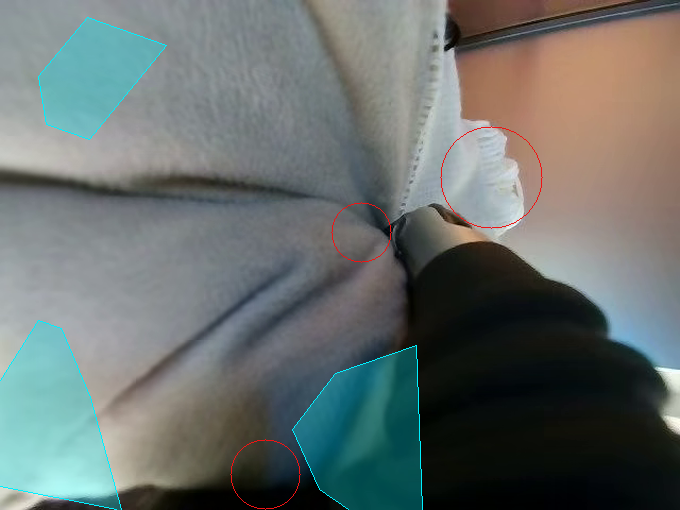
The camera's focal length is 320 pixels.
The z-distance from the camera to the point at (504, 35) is 31 inches.
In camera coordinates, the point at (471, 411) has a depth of 2 inches.
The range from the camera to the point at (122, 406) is 2 inches.
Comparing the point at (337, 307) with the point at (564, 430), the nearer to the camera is the point at (564, 430).
